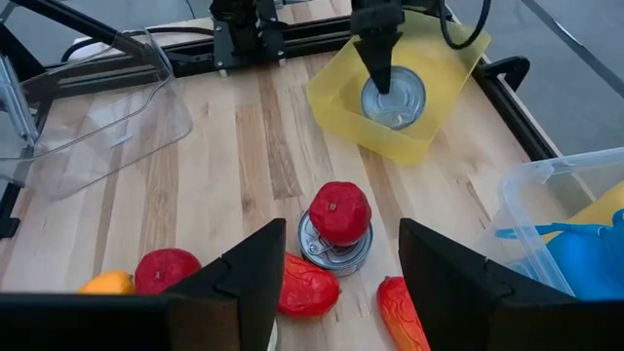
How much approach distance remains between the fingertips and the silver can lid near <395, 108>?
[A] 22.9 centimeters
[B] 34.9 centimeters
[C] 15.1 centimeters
[B]
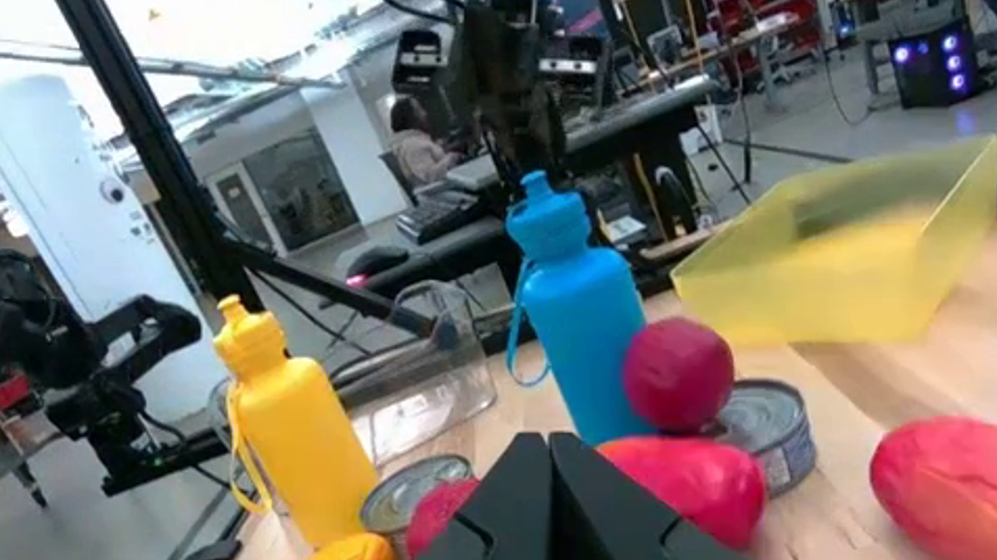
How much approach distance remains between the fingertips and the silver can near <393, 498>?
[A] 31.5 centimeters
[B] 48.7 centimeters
[A]
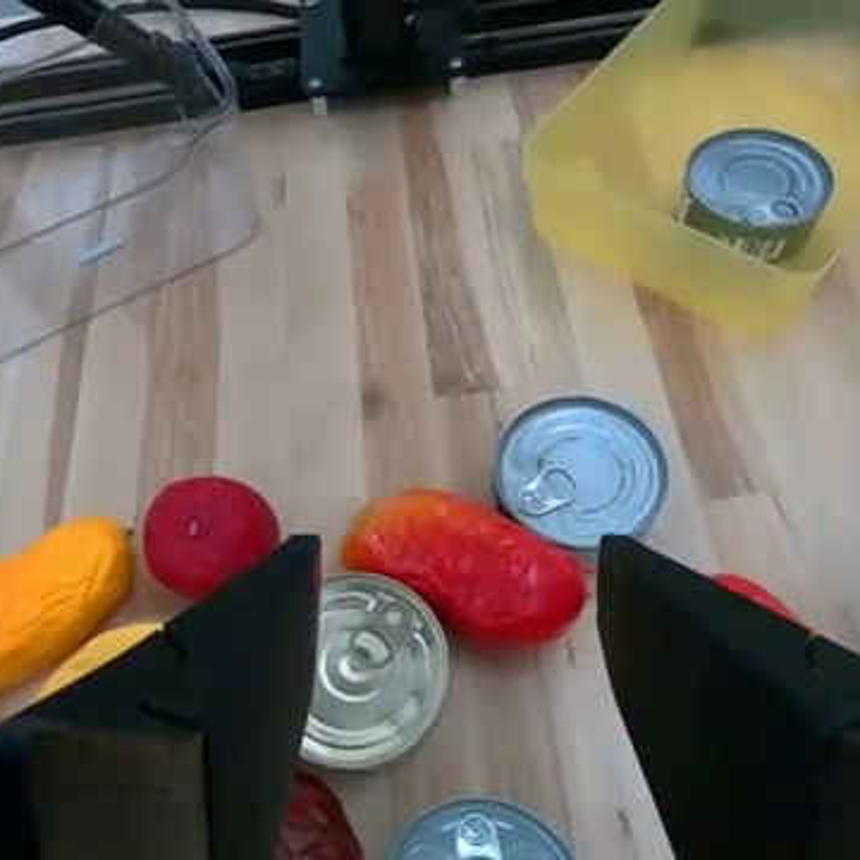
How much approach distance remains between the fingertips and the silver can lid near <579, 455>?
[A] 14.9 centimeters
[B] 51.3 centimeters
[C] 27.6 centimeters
[C]
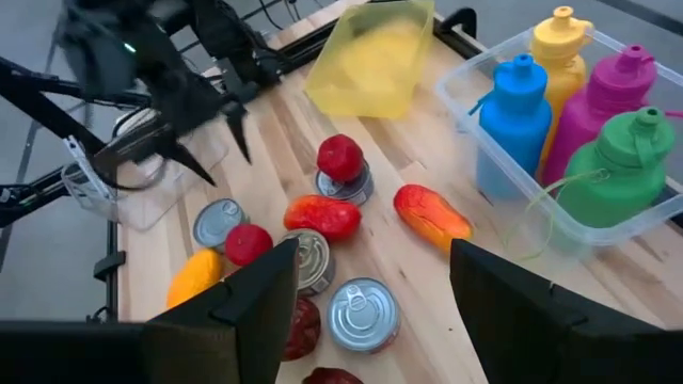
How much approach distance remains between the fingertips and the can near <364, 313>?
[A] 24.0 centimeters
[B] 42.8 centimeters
[A]
